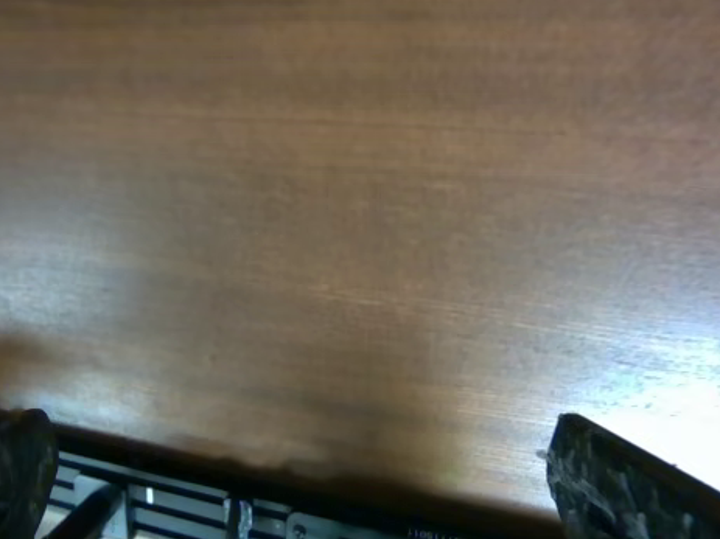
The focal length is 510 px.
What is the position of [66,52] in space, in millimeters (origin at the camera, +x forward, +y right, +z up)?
(318, -199, 148)

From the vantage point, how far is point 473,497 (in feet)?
1.10

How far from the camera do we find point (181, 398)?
36.3 cm

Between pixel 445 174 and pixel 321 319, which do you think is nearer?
pixel 445 174

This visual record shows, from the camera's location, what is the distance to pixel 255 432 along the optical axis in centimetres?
35.7

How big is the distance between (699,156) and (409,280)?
159 mm

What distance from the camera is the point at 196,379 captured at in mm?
357

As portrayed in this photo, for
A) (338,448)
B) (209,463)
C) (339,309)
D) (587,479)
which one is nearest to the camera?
(587,479)

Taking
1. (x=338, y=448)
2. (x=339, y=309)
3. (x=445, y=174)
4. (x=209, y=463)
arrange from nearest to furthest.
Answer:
(x=445, y=174)
(x=339, y=309)
(x=338, y=448)
(x=209, y=463)

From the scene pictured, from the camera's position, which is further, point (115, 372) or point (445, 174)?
point (115, 372)

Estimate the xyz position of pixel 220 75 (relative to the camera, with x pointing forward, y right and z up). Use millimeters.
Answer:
(304, -87, 121)

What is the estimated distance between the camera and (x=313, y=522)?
1.103 feet

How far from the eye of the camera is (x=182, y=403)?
0.36 meters

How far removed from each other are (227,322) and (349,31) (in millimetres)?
199

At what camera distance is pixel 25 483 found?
80mm

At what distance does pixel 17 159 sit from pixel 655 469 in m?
0.41

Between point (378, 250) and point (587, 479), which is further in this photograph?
point (378, 250)

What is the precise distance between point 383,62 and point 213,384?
0.24 metres

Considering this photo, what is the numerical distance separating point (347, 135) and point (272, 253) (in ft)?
0.29

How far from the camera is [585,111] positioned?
0.27 meters

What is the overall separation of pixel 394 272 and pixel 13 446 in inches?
9.83

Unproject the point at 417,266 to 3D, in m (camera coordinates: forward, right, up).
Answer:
(0.309, 0.033, 0.002)

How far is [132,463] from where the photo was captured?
0.37 meters
